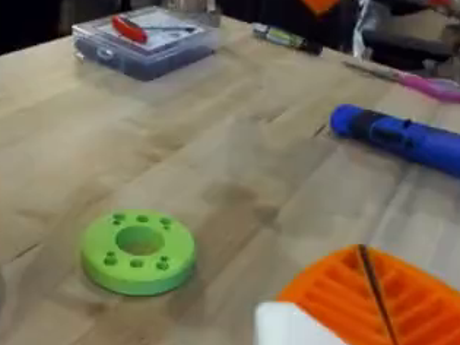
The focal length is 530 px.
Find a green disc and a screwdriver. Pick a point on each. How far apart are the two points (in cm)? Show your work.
Green disc: at (139, 244), depth ≈ 43.1 cm
Screwdriver: at (454, 152), depth ≈ 60.9 cm
Difference in the image plane ≈ 34.7 cm
Depth difference = 60.9 - 43.1 = 17.8 cm
Straight-line distance = √(difference in the image plane² + depth difference²) = √(34.7² + 17.8²) = 39.0 cm
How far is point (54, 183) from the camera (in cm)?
49.2
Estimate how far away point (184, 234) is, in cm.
42.8
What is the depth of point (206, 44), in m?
0.812
